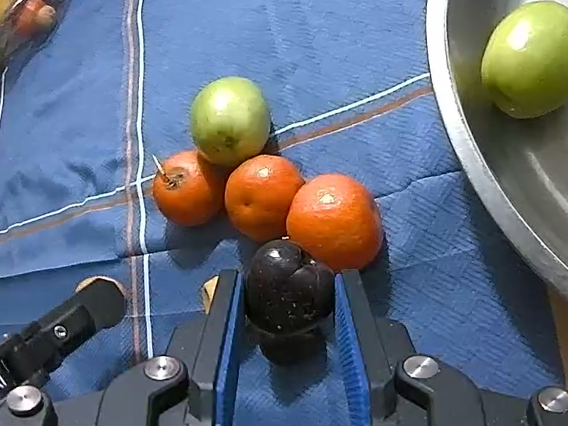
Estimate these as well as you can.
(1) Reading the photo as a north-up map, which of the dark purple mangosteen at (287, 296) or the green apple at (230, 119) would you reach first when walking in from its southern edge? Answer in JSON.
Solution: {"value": "the dark purple mangosteen"}
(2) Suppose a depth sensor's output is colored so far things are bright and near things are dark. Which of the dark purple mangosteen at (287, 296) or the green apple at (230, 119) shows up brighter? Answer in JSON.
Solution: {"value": "the green apple"}
